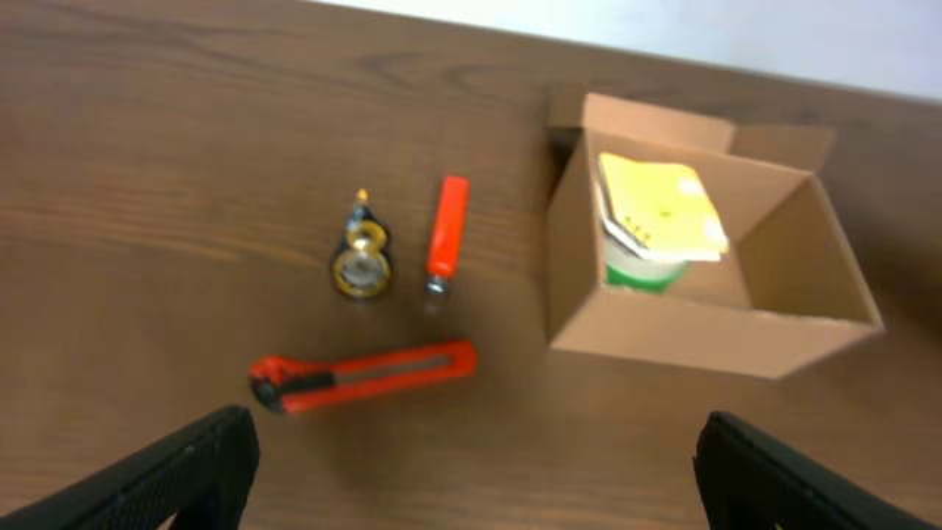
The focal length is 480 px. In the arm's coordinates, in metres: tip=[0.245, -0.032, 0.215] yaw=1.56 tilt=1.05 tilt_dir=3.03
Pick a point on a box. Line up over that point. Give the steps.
Box: pixel (789, 289)
Going straight down, the gripper lands at: (404, 528)
Error right in the image ≈ 0.282 m
Error up in the image ≈ 0.168 m
Image right, in the arm's axes = (cos(yaw), sin(yaw)) = (cos(1.56), sin(1.56)) = (0.011, 1.000)
Image up, in the arm's axes = (-sin(yaw), cos(yaw)) = (-1.000, 0.011)
Move = error right × image right + error up × image up = 0.282 × (0.011, 1.000) + 0.168 × (-1.000, 0.011) = (-0.165, 0.284) m
Goal = tip + move = (0.245, -0.032) + (-0.165, 0.284) = (0.080, 0.252) m
Distance to move = √((-0.165)² + 0.284²) = 0.328 m
Lined up already (within 0.02 m)? 0.328 ≥ 0.02, so no
